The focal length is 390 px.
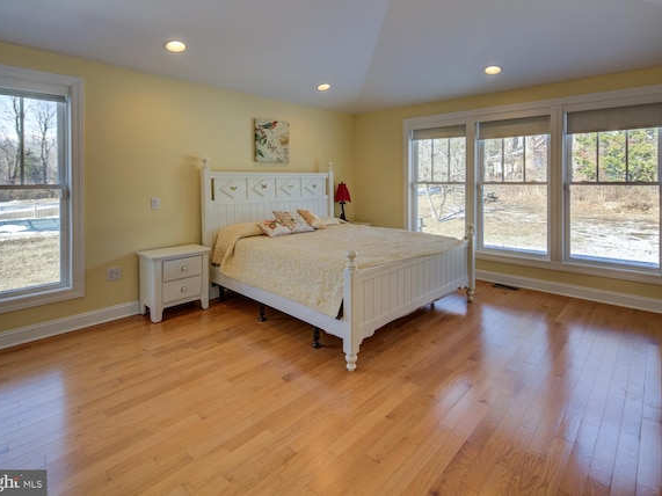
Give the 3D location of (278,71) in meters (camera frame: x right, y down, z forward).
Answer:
(-0.55, -1.87, 4.11)

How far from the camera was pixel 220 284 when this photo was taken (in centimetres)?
414

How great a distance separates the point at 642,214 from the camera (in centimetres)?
380

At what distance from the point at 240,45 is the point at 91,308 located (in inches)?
108

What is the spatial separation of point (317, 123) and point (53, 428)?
4519mm

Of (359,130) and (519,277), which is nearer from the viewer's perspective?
(519,277)

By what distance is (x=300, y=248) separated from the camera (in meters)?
3.42

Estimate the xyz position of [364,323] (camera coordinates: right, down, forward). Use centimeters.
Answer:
(24, 54, 277)

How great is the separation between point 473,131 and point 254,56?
9.02ft

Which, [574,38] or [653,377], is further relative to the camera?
[574,38]

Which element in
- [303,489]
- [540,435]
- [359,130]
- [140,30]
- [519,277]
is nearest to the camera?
[303,489]

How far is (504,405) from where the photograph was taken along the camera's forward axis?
2209mm

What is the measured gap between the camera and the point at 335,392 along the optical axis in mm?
2390

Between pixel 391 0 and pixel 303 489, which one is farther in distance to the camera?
pixel 391 0

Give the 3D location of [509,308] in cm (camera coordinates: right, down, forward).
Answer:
(179, 61, 386)

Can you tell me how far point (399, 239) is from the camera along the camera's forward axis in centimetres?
386

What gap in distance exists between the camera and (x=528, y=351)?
2883 mm

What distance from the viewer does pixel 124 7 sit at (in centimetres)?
276

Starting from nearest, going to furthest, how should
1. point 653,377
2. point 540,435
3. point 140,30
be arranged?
point 540,435
point 653,377
point 140,30

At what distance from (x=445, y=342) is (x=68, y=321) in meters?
3.22

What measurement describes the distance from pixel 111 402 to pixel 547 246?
14.6 feet

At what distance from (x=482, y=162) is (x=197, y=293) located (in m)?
3.71

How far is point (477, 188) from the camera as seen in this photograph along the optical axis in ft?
16.1
